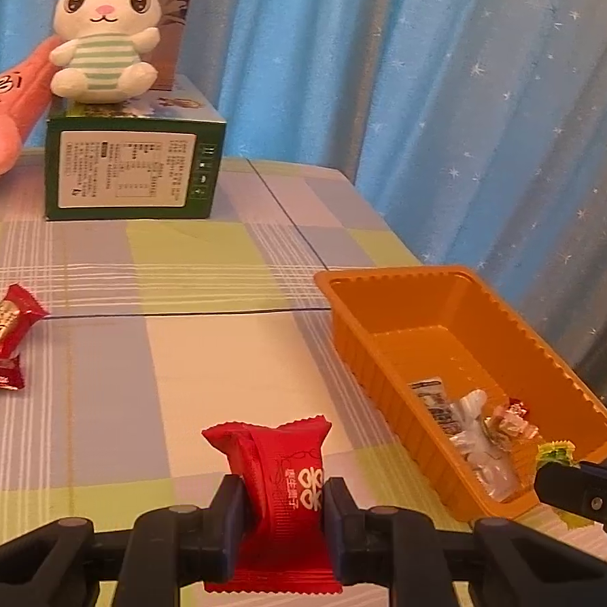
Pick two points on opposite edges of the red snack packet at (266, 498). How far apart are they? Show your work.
True size ≈ 5.3 cm
Endpoints: (262, 426), (273, 593)
Size in pixels = √((273 − 262)² + (593 − 426)²) = 167 px
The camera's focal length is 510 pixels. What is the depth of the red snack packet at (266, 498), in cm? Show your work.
Depth = focal length × true size ÷ size in pixels = 510 × 5.3 ÷ 167 = 16.2 cm
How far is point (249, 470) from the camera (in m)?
0.15
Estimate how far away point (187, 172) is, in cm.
55.5
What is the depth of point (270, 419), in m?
0.41
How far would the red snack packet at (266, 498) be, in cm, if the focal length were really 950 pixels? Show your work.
Depth = focal length × true size ÷ size in pixels = 950 × 5.3 ÷ 167 = 30.1 cm
